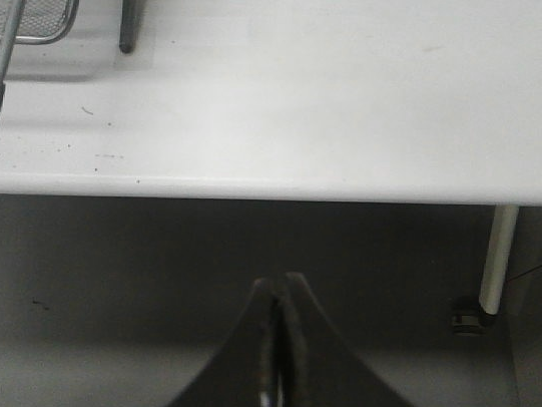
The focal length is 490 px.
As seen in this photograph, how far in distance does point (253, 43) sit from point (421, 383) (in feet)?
2.78

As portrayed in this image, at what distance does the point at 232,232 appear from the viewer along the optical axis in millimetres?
1092

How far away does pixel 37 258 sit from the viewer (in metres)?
1.09

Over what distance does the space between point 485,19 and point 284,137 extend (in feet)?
0.65

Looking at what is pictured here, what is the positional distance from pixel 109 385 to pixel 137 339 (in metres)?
0.10

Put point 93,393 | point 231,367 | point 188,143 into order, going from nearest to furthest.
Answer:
point 231,367 → point 188,143 → point 93,393

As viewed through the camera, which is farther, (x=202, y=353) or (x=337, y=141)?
(x=202, y=353)

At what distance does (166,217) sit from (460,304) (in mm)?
657

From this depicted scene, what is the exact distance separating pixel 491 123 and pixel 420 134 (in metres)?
0.06

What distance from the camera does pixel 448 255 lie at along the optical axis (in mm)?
1089

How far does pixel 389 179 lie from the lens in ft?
1.17

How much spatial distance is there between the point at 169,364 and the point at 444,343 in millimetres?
564

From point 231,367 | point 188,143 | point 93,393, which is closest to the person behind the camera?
point 231,367

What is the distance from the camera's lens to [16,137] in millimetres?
365

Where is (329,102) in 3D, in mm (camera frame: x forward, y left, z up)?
(376, -45, 77)

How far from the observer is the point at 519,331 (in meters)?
0.91

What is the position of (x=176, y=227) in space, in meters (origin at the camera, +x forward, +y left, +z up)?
(1.092, 0.207, -0.052)

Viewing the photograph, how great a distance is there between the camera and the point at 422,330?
3.428ft

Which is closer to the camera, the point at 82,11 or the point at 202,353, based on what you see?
the point at 82,11

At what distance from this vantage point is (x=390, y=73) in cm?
38.4

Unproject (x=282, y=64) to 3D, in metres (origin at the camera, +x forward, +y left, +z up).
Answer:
(0.388, -0.009, 0.110)

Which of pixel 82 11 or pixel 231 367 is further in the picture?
pixel 82 11

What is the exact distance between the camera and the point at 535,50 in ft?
1.28
